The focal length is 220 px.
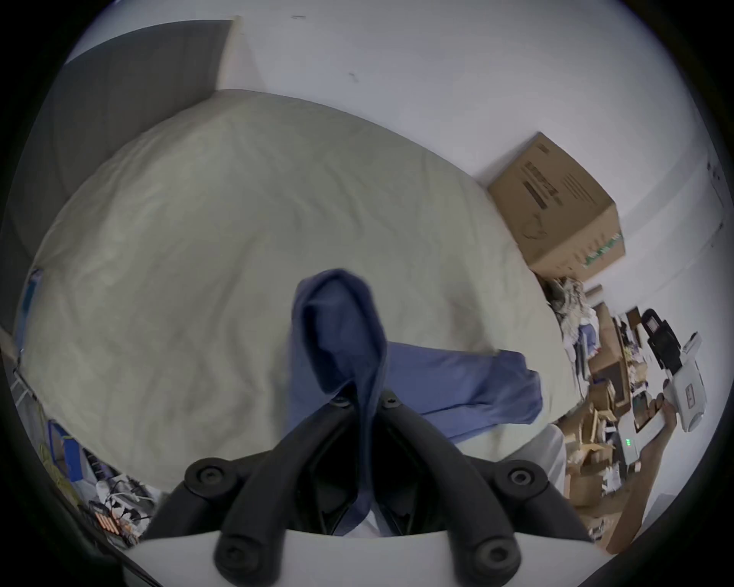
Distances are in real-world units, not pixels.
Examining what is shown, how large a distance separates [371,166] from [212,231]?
1.416 ft

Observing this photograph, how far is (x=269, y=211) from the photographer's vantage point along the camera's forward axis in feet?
1.007

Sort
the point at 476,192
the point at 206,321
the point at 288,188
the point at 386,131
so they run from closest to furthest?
1. the point at 206,321
2. the point at 288,188
3. the point at 386,131
4. the point at 476,192

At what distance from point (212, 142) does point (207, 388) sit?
1.655 feet

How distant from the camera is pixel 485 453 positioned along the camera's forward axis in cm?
26.8

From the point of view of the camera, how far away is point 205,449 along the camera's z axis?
0.459ft

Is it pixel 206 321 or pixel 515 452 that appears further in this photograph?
pixel 515 452

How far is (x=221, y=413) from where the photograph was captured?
16.7cm

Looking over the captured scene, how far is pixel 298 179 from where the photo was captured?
370 mm

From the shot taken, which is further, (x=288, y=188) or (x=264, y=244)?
(x=288, y=188)

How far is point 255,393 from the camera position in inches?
7.65

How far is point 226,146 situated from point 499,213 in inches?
44.10

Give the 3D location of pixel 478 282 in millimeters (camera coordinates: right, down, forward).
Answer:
(266, -29, 476)

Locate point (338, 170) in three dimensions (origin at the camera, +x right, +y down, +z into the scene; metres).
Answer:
(-0.066, -0.281, 0.439)

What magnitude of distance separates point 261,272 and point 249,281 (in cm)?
2.1

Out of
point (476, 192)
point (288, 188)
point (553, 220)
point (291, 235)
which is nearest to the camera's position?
point (291, 235)

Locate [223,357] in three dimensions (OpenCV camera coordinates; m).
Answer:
(-0.156, 0.069, 0.194)

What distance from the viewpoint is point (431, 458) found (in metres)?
0.053

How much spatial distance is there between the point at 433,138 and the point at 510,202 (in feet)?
1.610

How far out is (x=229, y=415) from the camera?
0.171m

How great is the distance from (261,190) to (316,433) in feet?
1.242

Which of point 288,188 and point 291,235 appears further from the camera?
point 288,188

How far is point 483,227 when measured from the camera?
667mm
